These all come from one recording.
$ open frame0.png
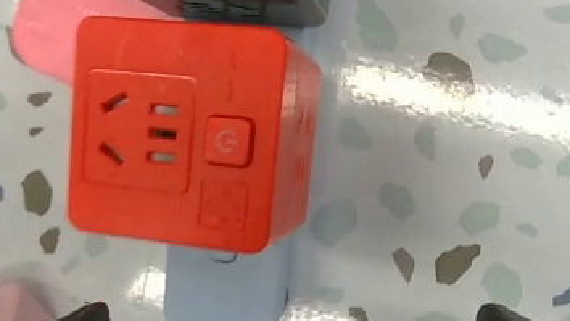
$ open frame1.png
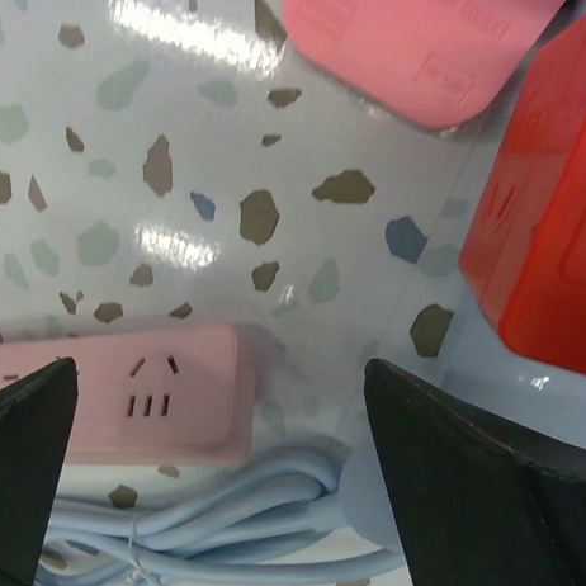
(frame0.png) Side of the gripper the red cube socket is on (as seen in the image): left
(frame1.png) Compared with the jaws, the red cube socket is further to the right in the image.
